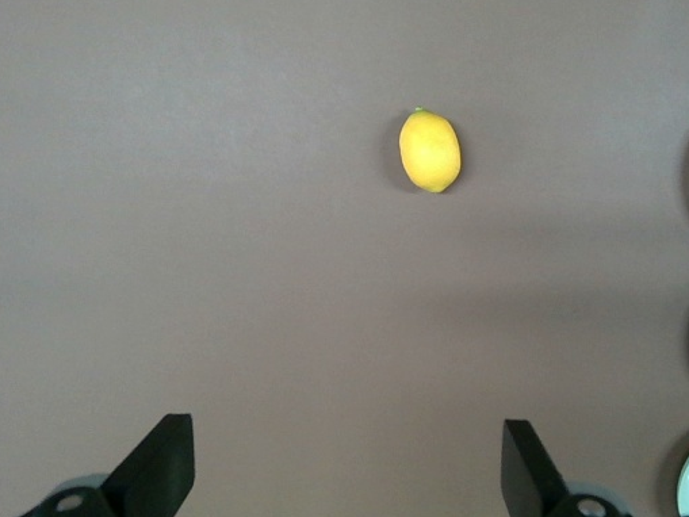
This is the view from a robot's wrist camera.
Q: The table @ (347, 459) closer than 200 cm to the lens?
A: Yes.
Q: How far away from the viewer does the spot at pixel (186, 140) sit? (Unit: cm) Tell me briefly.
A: Close to 61.7 cm.
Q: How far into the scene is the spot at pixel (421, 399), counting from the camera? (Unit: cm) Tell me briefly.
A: Close to 64.9 cm.
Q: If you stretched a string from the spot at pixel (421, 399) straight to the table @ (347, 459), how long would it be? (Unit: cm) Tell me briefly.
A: My estimate is 12.4 cm.
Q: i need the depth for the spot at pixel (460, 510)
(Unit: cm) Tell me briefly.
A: Its depth is about 67.1 cm.
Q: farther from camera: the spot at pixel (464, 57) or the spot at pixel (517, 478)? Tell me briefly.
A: The spot at pixel (464, 57) is more distant.
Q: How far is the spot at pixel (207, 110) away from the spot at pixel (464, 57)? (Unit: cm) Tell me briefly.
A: 29.8 cm or so.
